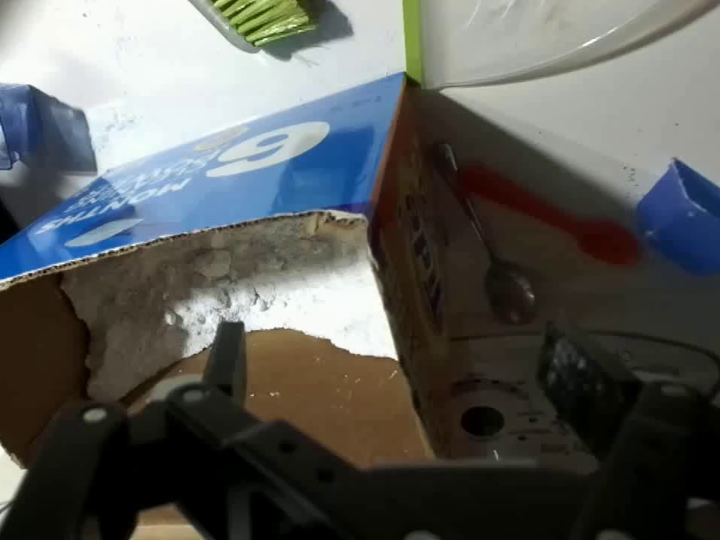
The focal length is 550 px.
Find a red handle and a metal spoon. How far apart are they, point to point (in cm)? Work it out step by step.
Red handle: pixel (547, 214), depth ≈ 45.1 cm
Metal spoon: pixel (506, 288), depth ≈ 48.4 cm
Difference in the image plane ≈ 6.5 cm
Depth difference = 48.4 − 45.1 = 3.3 cm
Total distance = √(difference in the image plane² + depth difference²) = √(6.5² + 3.3²) = 7.3 cm
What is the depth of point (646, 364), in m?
0.477
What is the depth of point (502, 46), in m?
0.397
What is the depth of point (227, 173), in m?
0.317
